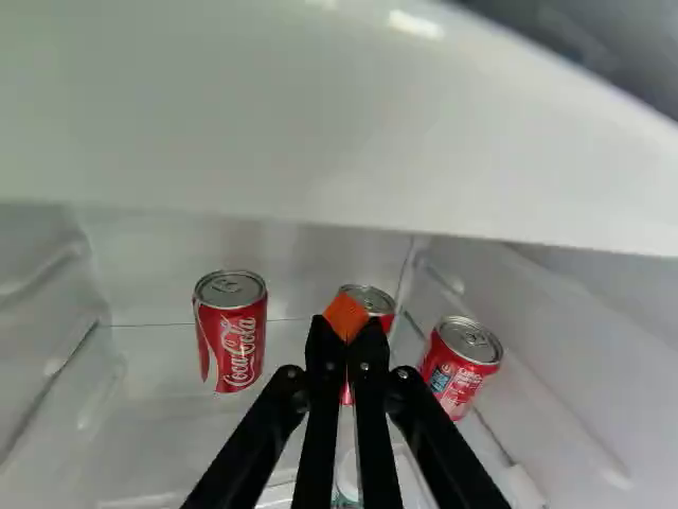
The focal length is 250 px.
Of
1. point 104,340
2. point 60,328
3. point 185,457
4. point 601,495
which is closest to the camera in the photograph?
point 601,495

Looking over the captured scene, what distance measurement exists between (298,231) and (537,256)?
23.6cm

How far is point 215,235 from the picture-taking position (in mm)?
272

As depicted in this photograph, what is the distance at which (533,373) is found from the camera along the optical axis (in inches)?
8.35

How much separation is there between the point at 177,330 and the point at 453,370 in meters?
0.314

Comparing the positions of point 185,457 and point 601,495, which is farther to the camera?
point 185,457

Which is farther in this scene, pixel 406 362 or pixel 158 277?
pixel 406 362

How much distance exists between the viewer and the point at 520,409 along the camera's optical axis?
0.221 m

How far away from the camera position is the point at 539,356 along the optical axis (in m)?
0.207

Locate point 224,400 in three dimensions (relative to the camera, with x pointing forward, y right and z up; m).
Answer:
(0.366, -0.182, -0.197)

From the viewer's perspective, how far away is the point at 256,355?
0.754 feet

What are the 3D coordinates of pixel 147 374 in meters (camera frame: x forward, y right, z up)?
(0.326, -0.263, -0.143)

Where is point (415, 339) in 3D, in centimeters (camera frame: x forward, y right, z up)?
(36.3, 9.6, -10.7)

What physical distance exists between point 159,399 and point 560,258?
489 millimetres

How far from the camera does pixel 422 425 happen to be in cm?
10.0

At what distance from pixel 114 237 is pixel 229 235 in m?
0.105

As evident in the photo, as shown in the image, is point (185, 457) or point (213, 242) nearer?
point (213, 242)

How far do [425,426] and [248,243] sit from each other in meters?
0.251

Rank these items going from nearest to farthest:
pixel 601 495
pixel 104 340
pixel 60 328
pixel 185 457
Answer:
1. pixel 601 495
2. pixel 60 328
3. pixel 104 340
4. pixel 185 457

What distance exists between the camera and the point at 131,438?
12.21 inches

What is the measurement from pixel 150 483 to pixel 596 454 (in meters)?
0.441

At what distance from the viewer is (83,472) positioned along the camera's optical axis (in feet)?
0.777

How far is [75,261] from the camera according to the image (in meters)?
0.229
